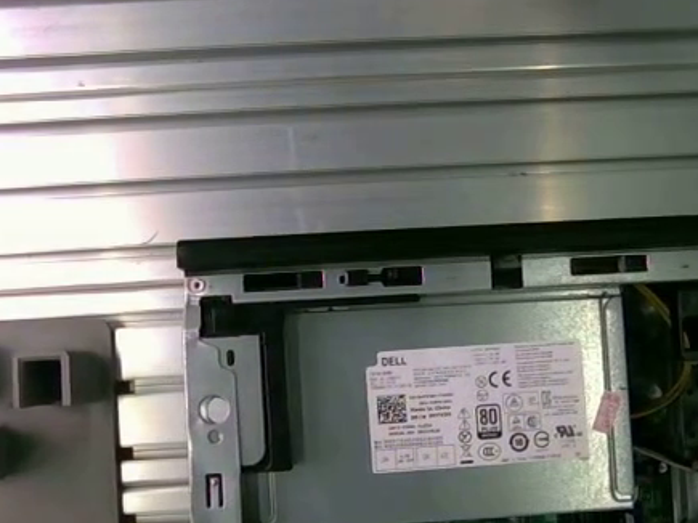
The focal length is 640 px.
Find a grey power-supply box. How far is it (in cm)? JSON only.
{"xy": [459, 413], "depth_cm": 22.5}
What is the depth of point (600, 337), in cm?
22.6
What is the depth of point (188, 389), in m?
0.209
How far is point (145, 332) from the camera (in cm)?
38.2
